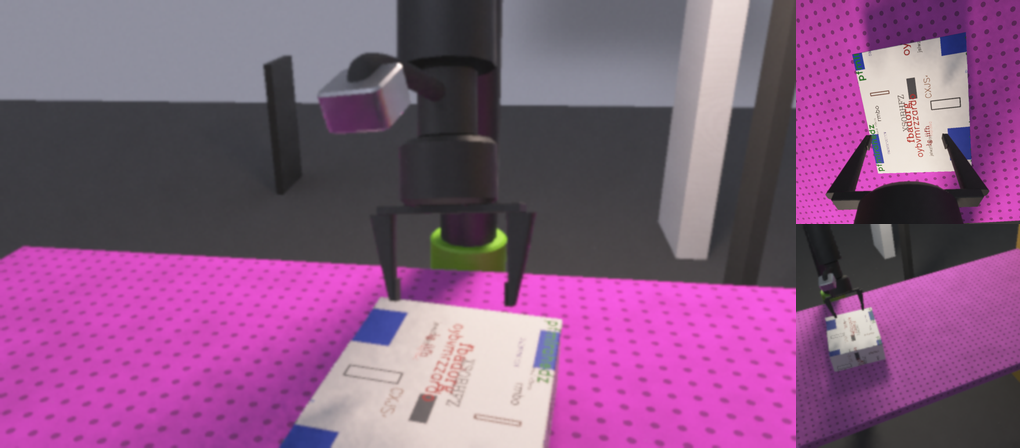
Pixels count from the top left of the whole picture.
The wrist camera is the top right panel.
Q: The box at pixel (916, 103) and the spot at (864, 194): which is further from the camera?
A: The box at pixel (916, 103)
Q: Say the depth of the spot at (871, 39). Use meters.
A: 0.237 m
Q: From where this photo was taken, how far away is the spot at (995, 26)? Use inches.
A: 8.2 in
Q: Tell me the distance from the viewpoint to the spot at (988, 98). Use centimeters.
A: 23.3 cm
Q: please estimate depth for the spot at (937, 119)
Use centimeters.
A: 19.2 cm
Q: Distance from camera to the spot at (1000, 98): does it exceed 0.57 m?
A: No
